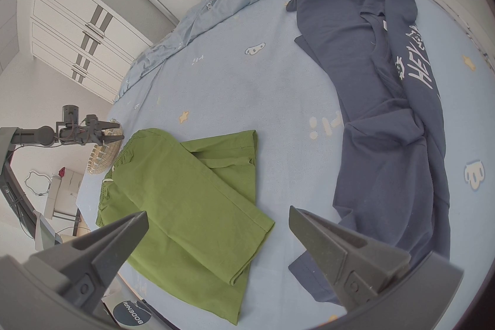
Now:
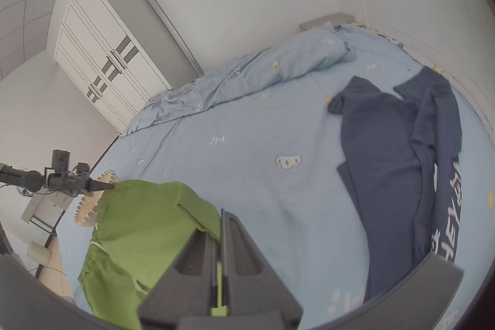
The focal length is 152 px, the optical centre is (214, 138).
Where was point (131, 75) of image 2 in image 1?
[111, 43]
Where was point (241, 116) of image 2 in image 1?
[216, 37]
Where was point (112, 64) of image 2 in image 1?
[89, 38]
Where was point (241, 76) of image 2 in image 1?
[213, 8]
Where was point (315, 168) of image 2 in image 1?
[277, 46]
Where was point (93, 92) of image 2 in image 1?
[78, 73]
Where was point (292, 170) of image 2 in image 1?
[258, 53]
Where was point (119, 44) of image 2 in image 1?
[92, 15]
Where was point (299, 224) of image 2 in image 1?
[267, 82]
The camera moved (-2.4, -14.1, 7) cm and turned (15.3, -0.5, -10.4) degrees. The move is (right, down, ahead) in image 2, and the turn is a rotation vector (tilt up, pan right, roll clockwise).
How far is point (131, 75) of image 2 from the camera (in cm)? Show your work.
Match in image 1: (111, 43)
Lens distortion: too large to triangulate
Depth by eye ≈ 138.1 cm
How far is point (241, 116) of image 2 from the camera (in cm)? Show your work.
Match in image 1: (216, 37)
Lens distortion: too large to triangulate
Depth by eye ≈ 48.7 cm
